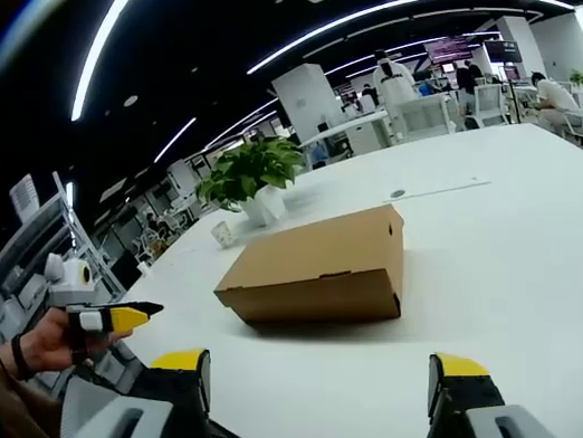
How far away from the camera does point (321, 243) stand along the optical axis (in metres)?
0.343

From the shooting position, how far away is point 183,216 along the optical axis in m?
5.391

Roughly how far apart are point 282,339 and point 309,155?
13.864 feet

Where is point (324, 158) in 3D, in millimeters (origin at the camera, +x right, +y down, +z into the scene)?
(607, -1168, 4365)

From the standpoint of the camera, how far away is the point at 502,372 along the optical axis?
120 millimetres

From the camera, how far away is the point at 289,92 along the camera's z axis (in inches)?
197.49

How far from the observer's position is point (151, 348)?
1.597 feet

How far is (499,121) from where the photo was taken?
174.5cm

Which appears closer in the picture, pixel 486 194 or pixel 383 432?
pixel 383 432

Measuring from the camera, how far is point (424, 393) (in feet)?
0.513

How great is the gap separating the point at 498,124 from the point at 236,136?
580.2cm

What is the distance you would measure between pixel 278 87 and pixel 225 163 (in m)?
5.247

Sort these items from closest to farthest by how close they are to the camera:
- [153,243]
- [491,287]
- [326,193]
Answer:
1. [491,287]
2. [326,193]
3. [153,243]

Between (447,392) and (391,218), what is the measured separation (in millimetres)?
288

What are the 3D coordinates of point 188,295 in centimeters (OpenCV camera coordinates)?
(-32.5, 22.6, 65.3)

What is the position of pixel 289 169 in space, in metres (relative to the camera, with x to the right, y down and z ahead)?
(-0.008, -0.176, 0.824)

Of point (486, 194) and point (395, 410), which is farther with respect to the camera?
point (486, 194)

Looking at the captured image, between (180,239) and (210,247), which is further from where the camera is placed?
(180,239)

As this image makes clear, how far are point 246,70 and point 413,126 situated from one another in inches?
141.46

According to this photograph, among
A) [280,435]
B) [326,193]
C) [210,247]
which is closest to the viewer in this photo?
[280,435]

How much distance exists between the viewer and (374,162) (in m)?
0.932

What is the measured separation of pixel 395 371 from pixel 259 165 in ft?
2.274

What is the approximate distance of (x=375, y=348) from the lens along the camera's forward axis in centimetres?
24.1
